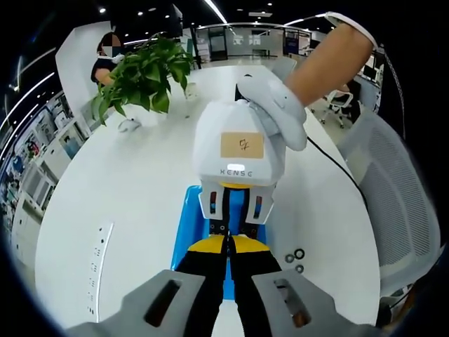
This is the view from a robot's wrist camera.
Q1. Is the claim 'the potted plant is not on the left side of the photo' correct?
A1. No

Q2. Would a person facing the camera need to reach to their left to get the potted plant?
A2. No

